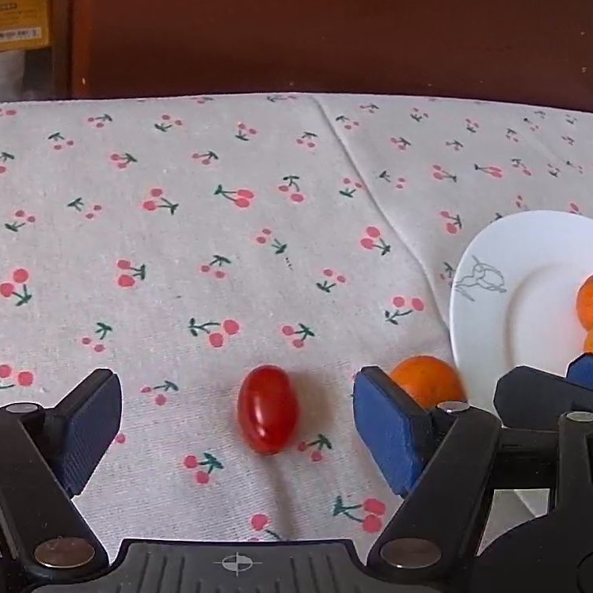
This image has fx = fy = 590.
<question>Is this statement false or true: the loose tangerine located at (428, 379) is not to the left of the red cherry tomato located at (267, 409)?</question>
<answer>True.</answer>
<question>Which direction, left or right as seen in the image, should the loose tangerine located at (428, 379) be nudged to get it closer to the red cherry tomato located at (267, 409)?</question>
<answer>Left.</answer>
